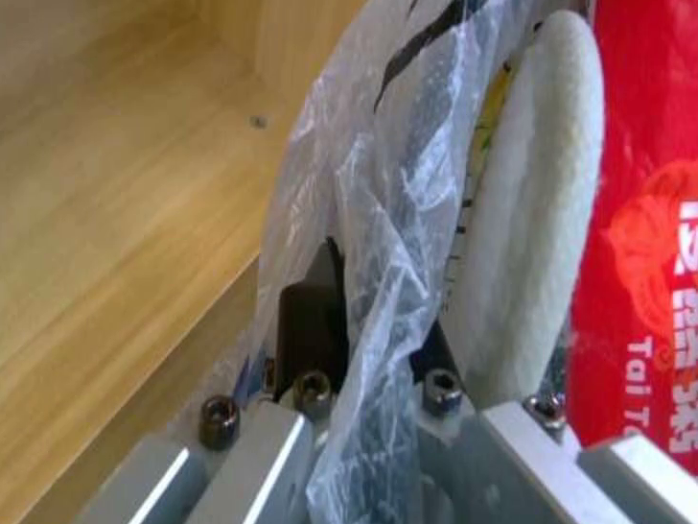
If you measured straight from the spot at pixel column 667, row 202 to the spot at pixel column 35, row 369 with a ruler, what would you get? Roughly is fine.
I'd say 0.30 m.

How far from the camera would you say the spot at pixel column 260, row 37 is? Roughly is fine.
It's 0.41 m away.

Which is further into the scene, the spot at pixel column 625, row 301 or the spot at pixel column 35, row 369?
My answer is the spot at pixel column 35, row 369.

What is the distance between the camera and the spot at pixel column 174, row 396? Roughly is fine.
Looks like 0.29 m.

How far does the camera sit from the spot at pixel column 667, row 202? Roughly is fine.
It's roughly 0.12 m from the lens.

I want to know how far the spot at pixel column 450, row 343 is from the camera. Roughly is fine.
The spot at pixel column 450, row 343 sits about 0.11 m away.

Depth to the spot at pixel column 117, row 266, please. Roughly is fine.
It's 0.30 m away.

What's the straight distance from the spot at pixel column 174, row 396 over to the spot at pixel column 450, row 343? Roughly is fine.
0.23 m or so.

